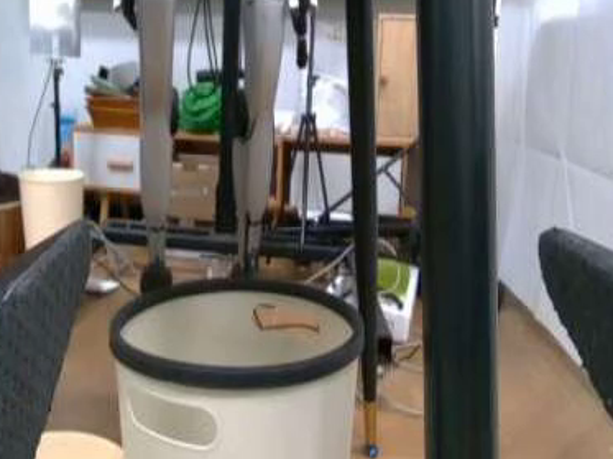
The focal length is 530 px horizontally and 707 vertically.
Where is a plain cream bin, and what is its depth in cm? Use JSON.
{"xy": [237, 370], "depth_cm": 38.2}
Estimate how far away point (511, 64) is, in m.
1.88
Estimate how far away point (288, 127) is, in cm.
236.2
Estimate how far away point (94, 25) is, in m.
2.63
